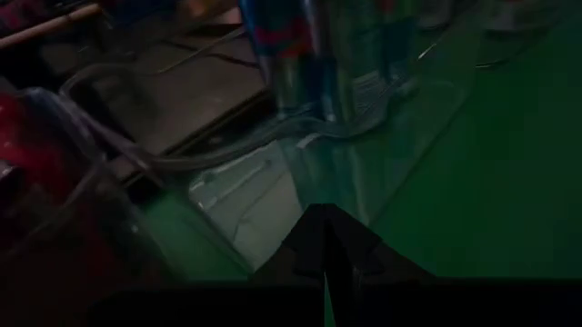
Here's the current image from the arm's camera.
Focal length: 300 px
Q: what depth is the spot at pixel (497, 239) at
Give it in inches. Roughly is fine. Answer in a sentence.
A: The spot at pixel (497, 239) lies at roughly 6 in from the camera.
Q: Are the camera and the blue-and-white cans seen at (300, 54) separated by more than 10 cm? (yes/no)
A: Yes.
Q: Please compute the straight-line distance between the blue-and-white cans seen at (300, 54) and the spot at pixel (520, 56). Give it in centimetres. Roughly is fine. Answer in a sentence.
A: The segment joining the blue-and-white cans seen at (300, 54) and the spot at pixel (520, 56) has a length of 21 cm.
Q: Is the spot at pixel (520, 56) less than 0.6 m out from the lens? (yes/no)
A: Yes.
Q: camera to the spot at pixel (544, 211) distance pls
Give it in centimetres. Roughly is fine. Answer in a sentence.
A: The distance from the camera to the spot at pixel (544, 211) is 15 cm.
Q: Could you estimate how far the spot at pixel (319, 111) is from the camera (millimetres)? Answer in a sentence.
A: In camera coordinates, the spot at pixel (319, 111) has a depth of 235 mm.
